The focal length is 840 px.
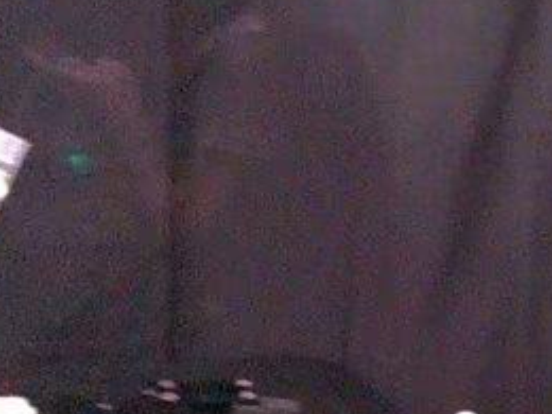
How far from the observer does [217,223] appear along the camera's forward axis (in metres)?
0.86

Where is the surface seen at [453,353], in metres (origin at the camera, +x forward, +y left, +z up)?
(0.901, -0.195, -0.161)

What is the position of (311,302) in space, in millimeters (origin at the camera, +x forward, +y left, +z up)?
(895, -38, -102)

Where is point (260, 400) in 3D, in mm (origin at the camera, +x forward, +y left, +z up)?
(448, 8, -104)

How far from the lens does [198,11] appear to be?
2.662 ft

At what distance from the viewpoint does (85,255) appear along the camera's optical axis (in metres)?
0.83

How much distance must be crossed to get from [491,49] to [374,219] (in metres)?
0.21

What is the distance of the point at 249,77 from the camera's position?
835 mm

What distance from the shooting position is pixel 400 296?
89.3 cm

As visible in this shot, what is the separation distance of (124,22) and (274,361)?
1.185 ft

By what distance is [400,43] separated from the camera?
2.786ft

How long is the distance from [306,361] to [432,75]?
0.33 m

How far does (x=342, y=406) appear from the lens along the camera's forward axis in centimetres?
77.3

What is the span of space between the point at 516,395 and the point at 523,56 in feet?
1.22

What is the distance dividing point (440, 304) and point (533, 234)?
0.13 meters

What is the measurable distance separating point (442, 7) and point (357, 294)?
306 millimetres

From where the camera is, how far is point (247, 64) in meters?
0.83

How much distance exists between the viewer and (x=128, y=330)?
0.86 meters
